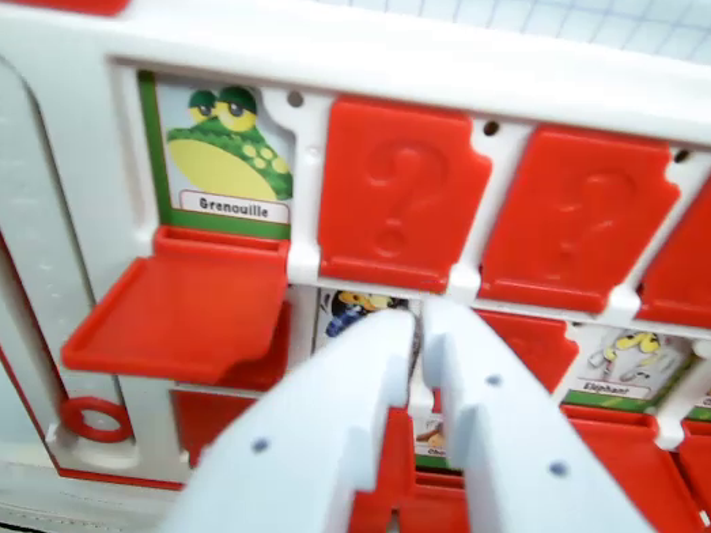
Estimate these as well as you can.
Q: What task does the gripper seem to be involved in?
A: It seems to be opening or closing the flaps of a picture guessing game.
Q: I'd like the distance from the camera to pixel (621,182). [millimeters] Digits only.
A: 76
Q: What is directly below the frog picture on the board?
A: An opened red flap is directly below the frog picture.
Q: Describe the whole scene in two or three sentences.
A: A pale two-fingered gripper reaches over a white game board fitted with red flaps. Some flaps are open and show cartoon animal cards, while others are shut and bear a raised question mark. Part of a sheet of squared paper shows at the top edge.
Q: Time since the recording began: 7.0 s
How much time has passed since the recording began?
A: 7.0 s
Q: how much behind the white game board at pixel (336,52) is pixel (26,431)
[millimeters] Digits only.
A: 92
